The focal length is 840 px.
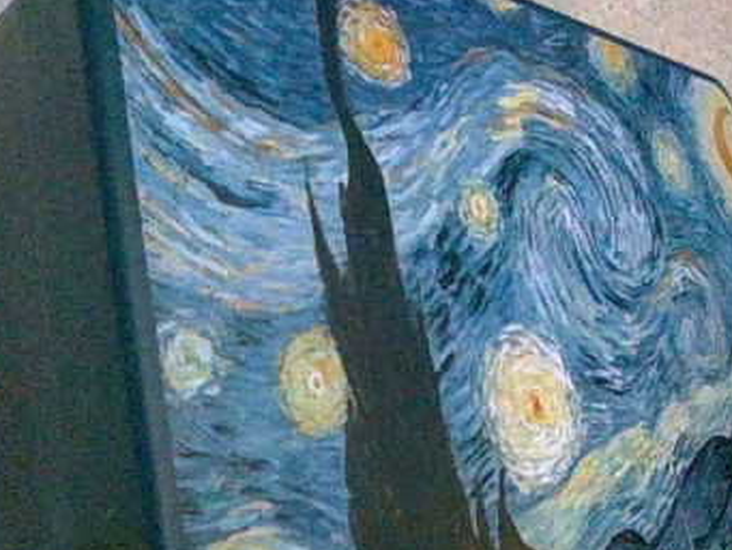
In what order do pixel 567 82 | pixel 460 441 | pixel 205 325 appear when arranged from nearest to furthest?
pixel 205 325
pixel 460 441
pixel 567 82

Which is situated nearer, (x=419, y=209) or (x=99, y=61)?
(x=99, y=61)

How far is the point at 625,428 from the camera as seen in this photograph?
5.27 inches

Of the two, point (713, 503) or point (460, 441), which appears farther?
point (713, 503)

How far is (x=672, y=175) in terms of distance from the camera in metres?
0.167

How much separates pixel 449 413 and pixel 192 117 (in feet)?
0.156

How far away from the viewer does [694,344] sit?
158 millimetres

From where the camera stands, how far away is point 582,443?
12.4 centimetres

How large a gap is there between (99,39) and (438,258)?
0.161 feet

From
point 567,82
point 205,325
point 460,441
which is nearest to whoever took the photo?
point 205,325

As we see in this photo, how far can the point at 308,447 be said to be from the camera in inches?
3.49

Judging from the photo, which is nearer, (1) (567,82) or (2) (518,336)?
(2) (518,336)

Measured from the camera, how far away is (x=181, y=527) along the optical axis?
0.251ft

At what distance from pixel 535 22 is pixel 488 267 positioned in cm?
5.0

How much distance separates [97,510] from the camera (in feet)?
0.274

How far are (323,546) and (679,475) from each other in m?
0.082

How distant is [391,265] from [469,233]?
1.7 cm

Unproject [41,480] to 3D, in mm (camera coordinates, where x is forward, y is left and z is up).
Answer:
(93, 36, -23)

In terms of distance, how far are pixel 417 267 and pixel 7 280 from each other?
4.9 cm

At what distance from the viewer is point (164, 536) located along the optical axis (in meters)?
0.076

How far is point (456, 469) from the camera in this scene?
0.104 metres

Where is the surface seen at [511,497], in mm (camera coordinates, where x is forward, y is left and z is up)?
(110, -20, -30)

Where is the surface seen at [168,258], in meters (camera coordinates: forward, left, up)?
(0.082, 0.019, 0.001)
